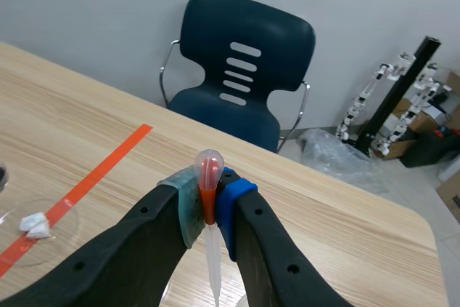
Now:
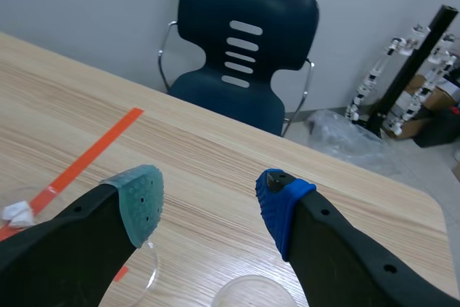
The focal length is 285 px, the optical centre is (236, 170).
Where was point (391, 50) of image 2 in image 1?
[379, 75]
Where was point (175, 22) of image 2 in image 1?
[178, 41]
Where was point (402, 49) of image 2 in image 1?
[390, 75]
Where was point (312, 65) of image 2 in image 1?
[307, 87]
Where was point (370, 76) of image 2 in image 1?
[359, 98]
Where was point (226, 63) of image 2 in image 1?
[224, 82]
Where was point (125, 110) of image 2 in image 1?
[134, 126]
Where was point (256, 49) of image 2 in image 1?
[254, 69]
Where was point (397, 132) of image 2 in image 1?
[385, 152]
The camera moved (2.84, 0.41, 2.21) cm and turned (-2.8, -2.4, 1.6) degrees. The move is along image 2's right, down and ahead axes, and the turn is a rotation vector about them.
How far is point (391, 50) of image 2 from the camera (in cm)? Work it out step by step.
Same point in image 1: (379, 75)
Lens distortion: small
Corrected for the turn = (379, 75) rotated by (2.8, 2.4, -1.6) degrees = (394, 53)
Disparity in x = 394 - 391 = 3 px, too small to triangulate
Depth by eye ≈ 136.5 cm
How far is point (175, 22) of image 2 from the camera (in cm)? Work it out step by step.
Same point in image 1: (178, 41)
Lens distortion: small
Corrected for the turn = (178, 41) rotated by (2.8, 2.4, -1.6) degrees = (185, 26)
Disparity in x = 185 - 175 = 10 px
Pixels from centre = 185 - 236 = -51 px
Depth = (focal length * move right - pixels from centre * move ahead) / disparity = (285 * 2.84 - (-51) * 2.21) / 10 = (809.4 - (-112.71)) / 10 = 922.11 / 10 = 92.2 cm
